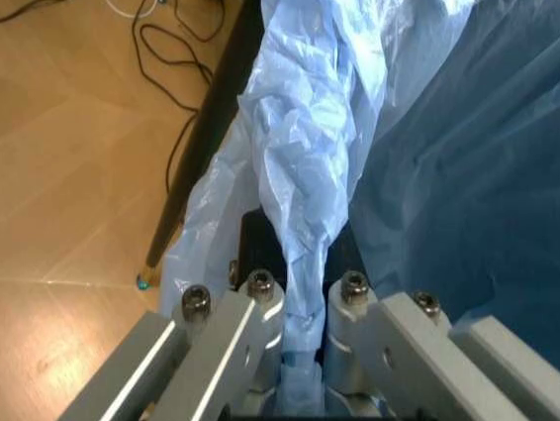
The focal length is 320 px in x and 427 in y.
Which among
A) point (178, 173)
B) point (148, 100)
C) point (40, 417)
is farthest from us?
point (148, 100)

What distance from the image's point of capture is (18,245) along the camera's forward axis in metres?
0.687

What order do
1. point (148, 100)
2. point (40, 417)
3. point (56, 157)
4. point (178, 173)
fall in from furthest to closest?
1. point (148, 100)
2. point (56, 157)
3. point (40, 417)
4. point (178, 173)

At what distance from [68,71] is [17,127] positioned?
181mm

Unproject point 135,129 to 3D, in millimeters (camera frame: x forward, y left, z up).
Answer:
(902, 418, 175)

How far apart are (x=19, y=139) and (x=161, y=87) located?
392mm

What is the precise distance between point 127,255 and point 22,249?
8.66 inches

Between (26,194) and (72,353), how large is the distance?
11.99 inches

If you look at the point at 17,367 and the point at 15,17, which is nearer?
the point at 17,367

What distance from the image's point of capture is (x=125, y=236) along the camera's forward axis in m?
0.801

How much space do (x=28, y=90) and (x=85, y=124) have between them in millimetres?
150

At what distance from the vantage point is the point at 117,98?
35.66 inches

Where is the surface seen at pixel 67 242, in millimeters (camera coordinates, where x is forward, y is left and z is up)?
(736, 505, -56)

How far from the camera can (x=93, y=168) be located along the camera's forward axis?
0.816 m

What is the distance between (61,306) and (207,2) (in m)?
0.929

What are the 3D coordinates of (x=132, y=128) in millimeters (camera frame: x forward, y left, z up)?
(898, 425, 177)

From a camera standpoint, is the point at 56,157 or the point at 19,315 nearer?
the point at 19,315

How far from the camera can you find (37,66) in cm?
82.6

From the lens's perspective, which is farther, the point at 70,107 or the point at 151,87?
the point at 151,87

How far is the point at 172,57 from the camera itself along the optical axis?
41.01 inches

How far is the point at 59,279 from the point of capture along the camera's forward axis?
705 millimetres

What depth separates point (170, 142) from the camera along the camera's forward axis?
942 millimetres

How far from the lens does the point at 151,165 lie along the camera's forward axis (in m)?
0.893
